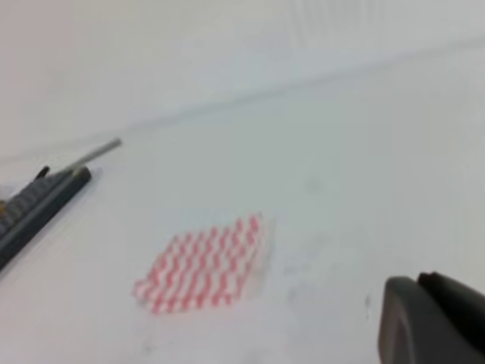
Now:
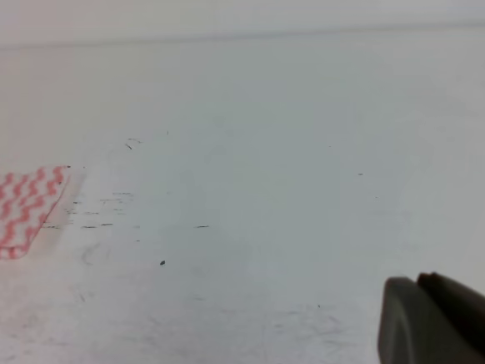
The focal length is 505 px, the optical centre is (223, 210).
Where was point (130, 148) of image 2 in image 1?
[315, 191]
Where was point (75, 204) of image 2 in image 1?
[272, 250]
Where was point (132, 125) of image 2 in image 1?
[313, 168]
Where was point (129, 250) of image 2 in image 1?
[331, 291]
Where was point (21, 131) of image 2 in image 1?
[217, 187]
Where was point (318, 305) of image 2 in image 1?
out of view
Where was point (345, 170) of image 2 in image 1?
out of view
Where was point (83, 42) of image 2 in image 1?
[257, 96]
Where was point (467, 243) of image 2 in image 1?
out of view
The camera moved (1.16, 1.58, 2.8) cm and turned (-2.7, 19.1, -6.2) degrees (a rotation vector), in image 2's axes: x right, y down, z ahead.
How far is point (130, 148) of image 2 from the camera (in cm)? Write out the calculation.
In image 1: (315, 191)
Lens distortion: small
With the camera's turn undone = (315, 191) rotated by (2.7, -19.1, 6.2) degrees = (148, 168)
Parallax in y = 168 - 148 = 20 px
Pixels from centre = 168 - 210 = -42 px
Depth = (focal length · move down - pixels from centre · move ahead) / parallax = (505 · 1.58 - (-42) · 2.8) / 20 = (797.9 - (-117.6)) / 20 = 915.5 / 20 = 45.8 cm
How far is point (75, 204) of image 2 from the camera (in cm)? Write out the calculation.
In image 1: (272, 250)
Lens distortion: small
With the camera's turn undone = (272, 250) rotated by (2.7, -19.1, 6.2) degrees = (98, 222)
Parallax in x = 98 - 75 = 23 px
Pixels from centre = 98 - 223 = -125 px
Depth = (focal length · move right - pixels from centre · move ahead) / parallax = (505 · 1.16 - (-125) · 2.8) / 23 = (585.8 - (-350)) / 23 = 935.8 / 23 = 40.7 cm
